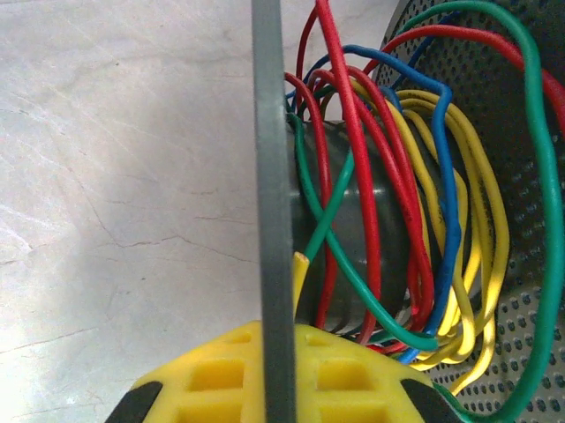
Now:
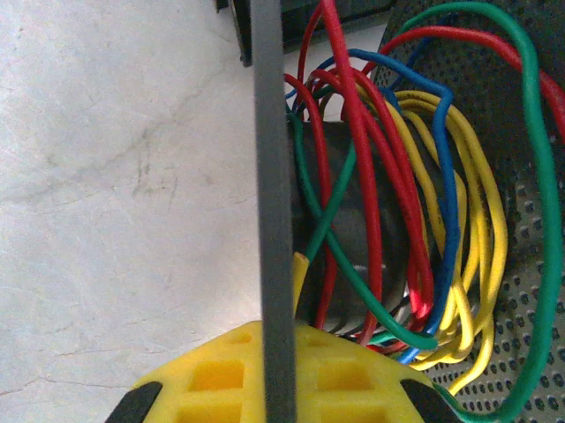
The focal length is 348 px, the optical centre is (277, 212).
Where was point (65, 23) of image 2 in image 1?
out of view
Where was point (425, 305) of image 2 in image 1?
moved
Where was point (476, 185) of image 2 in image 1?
moved
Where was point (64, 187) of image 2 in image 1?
[233, 61]
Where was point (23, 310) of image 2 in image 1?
[174, 166]
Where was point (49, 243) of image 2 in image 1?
[210, 109]
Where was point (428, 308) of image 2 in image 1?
moved
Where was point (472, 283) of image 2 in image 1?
moved
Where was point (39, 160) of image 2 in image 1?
[215, 31]
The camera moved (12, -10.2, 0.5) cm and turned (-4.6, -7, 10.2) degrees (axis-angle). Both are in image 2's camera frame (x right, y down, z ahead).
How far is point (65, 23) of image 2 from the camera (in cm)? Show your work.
Same point in image 1: out of view, so can't triangulate
Depth by eye ≈ 23.0 cm
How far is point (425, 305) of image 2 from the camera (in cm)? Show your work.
Same point in image 1: it moved, so can't triangulate
Depth by eye ≈ 9.6 cm
